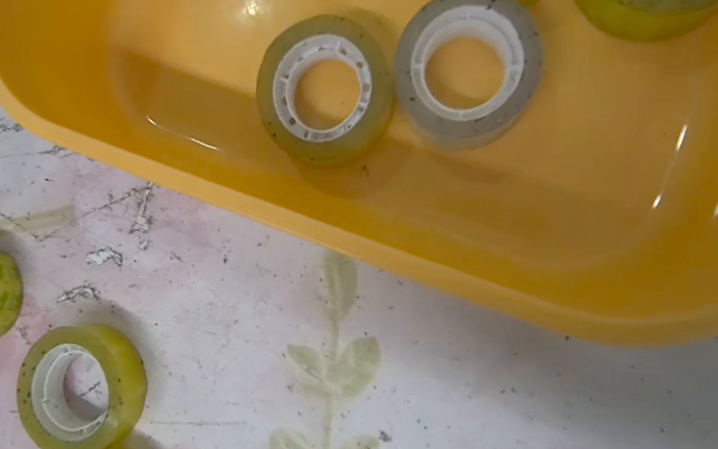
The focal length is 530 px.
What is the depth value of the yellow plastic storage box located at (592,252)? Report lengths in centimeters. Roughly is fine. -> 19 centimeters.
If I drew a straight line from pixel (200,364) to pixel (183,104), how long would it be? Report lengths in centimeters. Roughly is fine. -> 10 centimeters.
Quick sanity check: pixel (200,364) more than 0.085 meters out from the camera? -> Yep.
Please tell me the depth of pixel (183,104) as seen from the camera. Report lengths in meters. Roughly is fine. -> 0.21 meters.
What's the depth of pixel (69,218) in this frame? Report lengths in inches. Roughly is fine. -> 9 inches.
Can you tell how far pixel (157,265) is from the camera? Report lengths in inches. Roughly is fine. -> 8 inches.
